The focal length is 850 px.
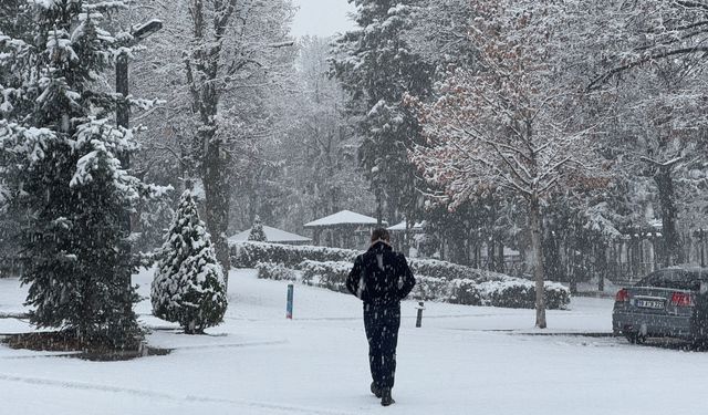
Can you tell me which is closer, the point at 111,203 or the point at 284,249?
the point at 111,203

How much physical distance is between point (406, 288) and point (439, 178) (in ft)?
43.0

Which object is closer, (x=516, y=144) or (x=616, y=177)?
(x=516, y=144)

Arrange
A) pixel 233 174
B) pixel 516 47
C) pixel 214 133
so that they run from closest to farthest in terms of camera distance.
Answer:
pixel 516 47 < pixel 214 133 < pixel 233 174

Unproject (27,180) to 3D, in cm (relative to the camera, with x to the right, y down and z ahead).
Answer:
(-502, -41, 1298)

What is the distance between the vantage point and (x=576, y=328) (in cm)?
2150

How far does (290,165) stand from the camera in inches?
2840

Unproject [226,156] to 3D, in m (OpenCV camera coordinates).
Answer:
(-4.64, -1.85, 30.69)

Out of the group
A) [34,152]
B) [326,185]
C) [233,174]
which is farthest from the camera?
[326,185]

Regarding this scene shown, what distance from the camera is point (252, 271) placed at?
3709 centimetres

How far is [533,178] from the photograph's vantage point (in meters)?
20.9

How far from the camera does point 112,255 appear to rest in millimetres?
13062

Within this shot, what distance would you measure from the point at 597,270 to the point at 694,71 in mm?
26466

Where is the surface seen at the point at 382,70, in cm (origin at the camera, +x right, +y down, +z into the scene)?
(135, -656, 4044)

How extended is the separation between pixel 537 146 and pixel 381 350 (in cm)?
1392

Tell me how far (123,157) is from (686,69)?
11484 mm

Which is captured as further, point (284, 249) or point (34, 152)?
point (284, 249)

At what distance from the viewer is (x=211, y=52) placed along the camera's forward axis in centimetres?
2775

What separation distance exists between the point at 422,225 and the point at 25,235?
33.1 m

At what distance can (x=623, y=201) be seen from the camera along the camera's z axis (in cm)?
3850

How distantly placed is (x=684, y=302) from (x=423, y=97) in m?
25.4

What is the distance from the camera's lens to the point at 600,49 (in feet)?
53.9

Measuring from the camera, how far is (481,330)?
20984 mm
